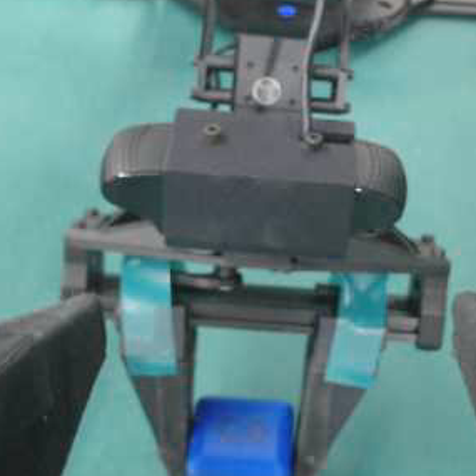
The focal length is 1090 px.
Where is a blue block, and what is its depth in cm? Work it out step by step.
Location: (239, 463)
Opposite edges: (187, 462), (291, 466)
Apparent size = √((291 − 187)² + (466 − 462)²) = 104 px
True size ≈ 3.8 cm
Distance from the camera = focal length × true size / apparent size = 1090 × 3.8 / 104 = 39.8 cm
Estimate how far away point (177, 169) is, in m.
0.296
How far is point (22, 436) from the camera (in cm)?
12.9
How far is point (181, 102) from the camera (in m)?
0.652
